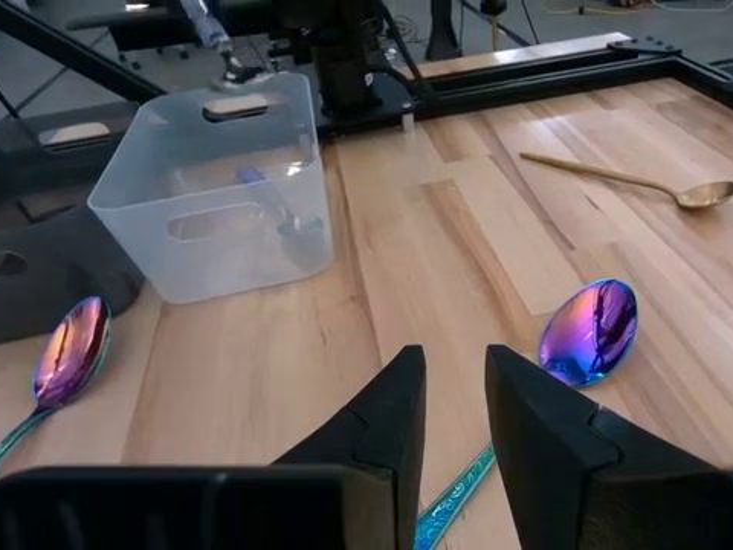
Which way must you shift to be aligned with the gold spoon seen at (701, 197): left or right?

right

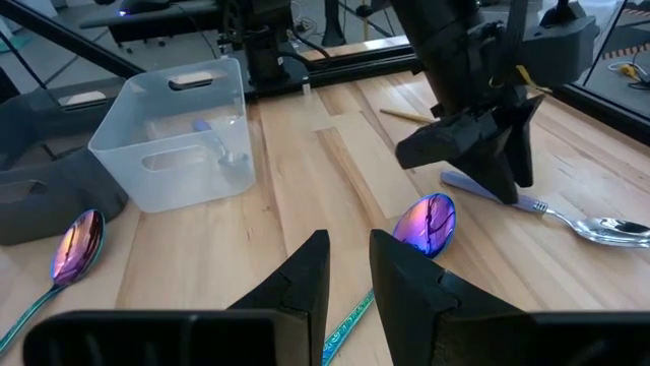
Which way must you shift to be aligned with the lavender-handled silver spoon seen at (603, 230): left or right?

right

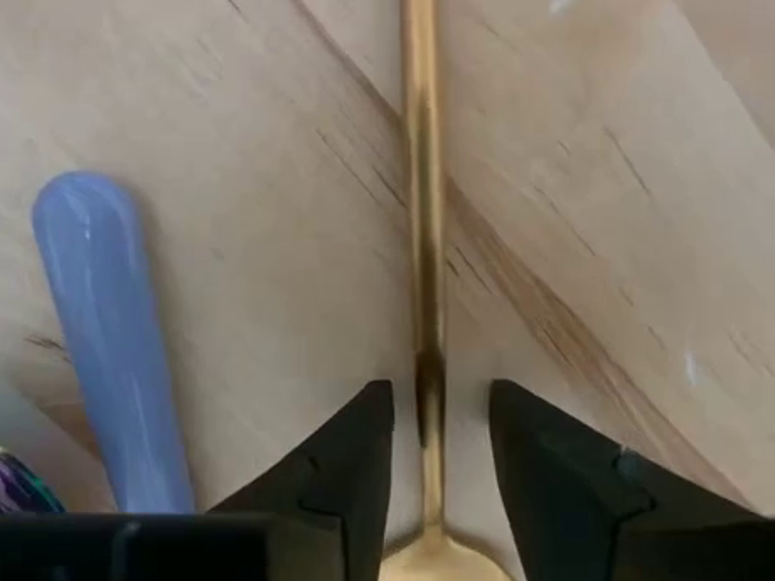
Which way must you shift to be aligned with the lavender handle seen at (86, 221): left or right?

left

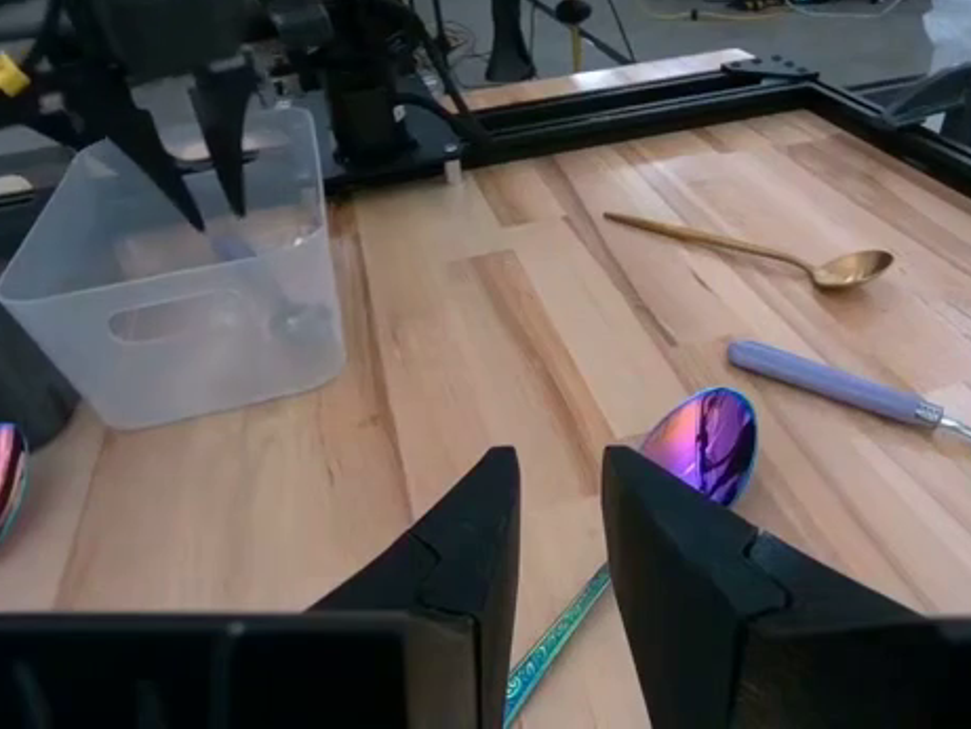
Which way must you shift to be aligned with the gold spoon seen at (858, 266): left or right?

right

